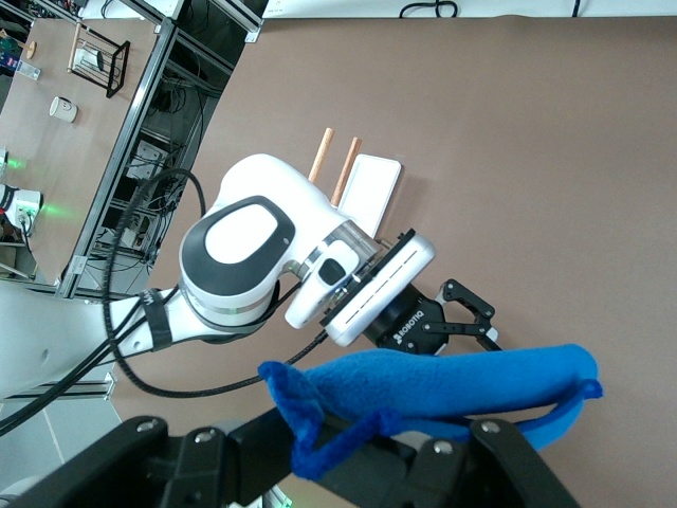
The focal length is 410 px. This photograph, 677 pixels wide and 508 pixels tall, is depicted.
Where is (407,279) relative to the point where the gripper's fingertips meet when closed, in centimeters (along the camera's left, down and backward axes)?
(-7.3, -3.7, -22.0)

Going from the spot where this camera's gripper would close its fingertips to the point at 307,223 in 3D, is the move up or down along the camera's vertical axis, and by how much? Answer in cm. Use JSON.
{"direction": "up", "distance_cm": 9.0}

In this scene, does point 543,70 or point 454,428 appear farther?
point 543,70

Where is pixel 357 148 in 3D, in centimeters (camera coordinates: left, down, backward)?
(-2.7, -18.2, -69.7)

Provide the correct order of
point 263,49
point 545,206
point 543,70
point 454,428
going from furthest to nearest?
point 263,49 > point 543,70 > point 545,206 > point 454,428

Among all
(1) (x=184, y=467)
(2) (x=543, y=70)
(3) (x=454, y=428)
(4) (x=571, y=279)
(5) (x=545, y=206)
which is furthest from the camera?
(2) (x=543, y=70)

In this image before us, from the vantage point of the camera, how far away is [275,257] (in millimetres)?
373

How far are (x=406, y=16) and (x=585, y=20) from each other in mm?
346

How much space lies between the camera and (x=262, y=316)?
0.437m

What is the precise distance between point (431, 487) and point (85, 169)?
6.671 feet

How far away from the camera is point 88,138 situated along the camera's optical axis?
1.793 m

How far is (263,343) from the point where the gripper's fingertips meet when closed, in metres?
0.726

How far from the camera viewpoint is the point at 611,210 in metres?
0.533

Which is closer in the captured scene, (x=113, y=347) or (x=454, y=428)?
(x=454, y=428)

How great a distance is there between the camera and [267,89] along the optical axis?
1.060 meters

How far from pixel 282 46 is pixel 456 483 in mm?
1152

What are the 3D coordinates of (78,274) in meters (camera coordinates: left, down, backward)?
(1.069, 0.077, -1.653)

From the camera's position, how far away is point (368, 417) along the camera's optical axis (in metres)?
0.117

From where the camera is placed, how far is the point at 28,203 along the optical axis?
6.297ft

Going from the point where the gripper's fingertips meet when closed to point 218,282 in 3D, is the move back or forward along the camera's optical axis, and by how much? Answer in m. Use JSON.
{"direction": "forward", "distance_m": 0.198}

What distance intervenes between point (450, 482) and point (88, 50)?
2270mm

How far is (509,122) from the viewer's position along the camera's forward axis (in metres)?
0.645

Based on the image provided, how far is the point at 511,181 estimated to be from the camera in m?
0.622

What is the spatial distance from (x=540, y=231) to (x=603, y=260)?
8.9 centimetres

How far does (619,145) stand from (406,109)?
36.2 centimetres

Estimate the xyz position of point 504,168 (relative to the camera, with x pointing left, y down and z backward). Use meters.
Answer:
(-0.253, -0.135, -0.633)
